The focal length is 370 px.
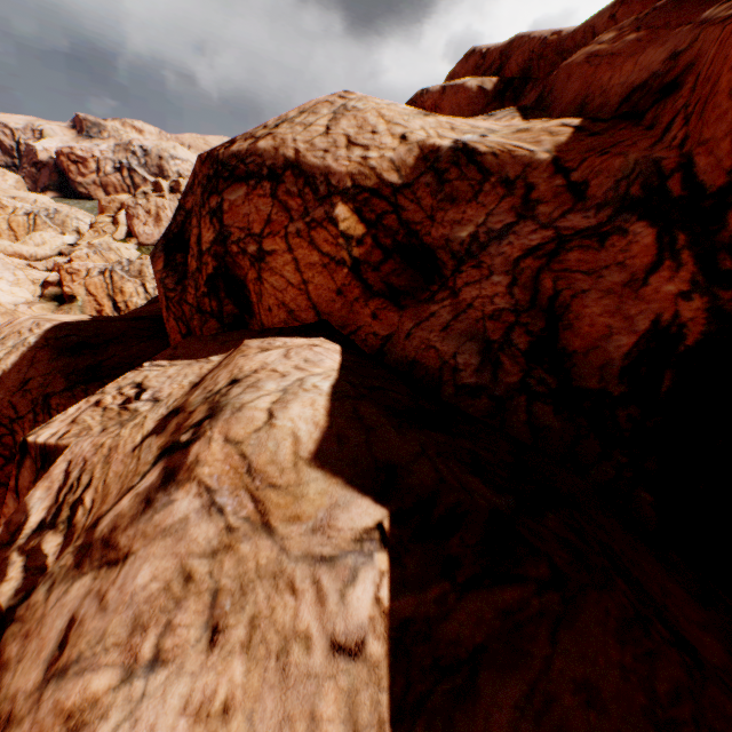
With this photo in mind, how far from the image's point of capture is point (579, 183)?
25.0ft

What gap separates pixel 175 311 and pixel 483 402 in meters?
11.0

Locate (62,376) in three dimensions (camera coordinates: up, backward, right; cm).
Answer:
(-42, -1408, -1168)

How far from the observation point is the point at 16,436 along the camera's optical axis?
44.6 feet

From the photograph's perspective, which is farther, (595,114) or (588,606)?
(595,114)

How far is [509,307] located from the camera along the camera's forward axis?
25.3 feet

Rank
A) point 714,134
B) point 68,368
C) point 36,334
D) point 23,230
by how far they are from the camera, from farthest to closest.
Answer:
point 23,230 > point 36,334 > point 68,368 > point 714,134

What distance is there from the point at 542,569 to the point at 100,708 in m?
4.70

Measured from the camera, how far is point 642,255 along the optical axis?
646 centimetres

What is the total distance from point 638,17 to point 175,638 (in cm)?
1870

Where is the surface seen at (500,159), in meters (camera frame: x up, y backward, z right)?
(4.72, -8.38, 3.08)

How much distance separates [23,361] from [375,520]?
675 inches

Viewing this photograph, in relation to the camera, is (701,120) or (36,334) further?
(36,334)

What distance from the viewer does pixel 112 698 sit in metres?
3.58

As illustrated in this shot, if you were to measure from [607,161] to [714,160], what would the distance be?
73.8 inches

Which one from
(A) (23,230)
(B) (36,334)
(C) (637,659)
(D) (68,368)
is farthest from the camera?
(A) (23,230)

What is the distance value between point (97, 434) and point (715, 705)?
9.58 meters

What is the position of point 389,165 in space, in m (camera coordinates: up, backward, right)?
(4.94, -9.01, 0.58)

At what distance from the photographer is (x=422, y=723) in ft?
10.7

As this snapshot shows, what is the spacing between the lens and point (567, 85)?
1206cm

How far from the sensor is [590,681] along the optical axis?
3.46m

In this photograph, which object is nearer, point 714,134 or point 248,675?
point 248,675

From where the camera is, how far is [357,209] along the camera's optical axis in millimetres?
9016
